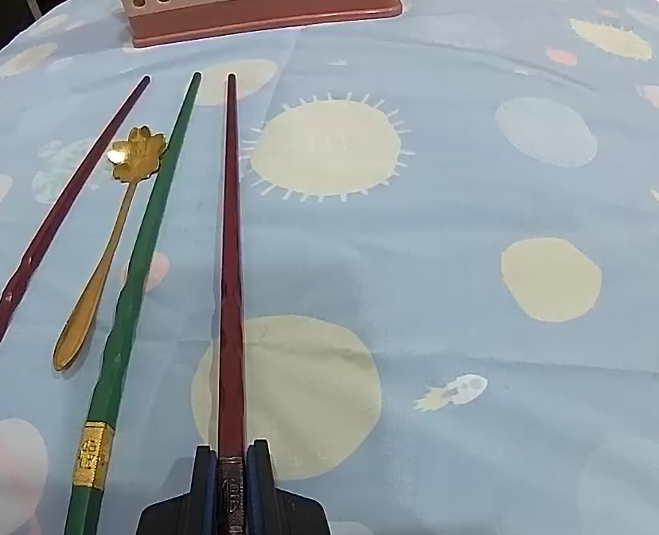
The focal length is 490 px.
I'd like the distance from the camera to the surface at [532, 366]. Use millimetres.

Roughly 132 millimetres.

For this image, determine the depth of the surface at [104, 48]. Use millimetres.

Roughly 315 millimetres.

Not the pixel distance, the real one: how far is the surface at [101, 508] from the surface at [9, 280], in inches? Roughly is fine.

Roughly 4 inches.

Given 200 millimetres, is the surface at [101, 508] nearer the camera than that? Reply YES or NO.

YES.

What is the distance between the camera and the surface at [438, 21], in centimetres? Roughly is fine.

Roughly 28 centimetres.

